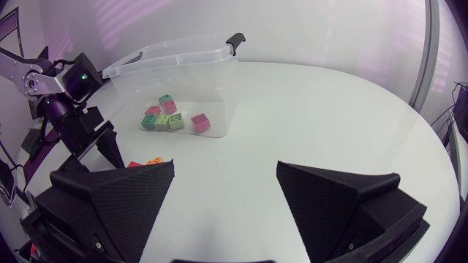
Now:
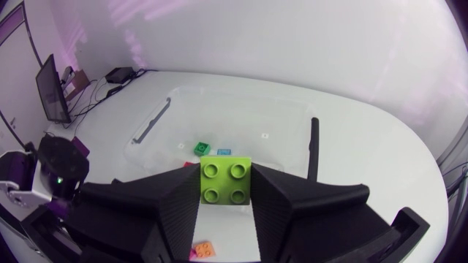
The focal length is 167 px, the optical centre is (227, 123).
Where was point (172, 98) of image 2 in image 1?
[144, 52]
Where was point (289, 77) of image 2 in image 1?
[244, 56]
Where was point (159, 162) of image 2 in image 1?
[129, 117]
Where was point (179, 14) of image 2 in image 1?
[154, 16]
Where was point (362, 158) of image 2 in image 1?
[314, 94]
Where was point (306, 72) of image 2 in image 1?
[258, 48]
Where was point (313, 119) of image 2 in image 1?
[237, 33]
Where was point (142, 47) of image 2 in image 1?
[123, 48]
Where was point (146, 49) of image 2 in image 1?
[126, 50]
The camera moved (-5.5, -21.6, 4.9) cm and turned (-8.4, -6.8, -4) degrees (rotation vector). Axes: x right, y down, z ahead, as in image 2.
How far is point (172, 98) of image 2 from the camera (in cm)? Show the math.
Match in image 1: (144, 52)
Lens distortion: too large to triangulate
Estimated depth ≈ 33.2 cm
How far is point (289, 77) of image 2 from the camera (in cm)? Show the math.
Match in image 1: (244, 56)
Lens distortion: too large to triangulate
Estimated depth ≈ 58.1 cm
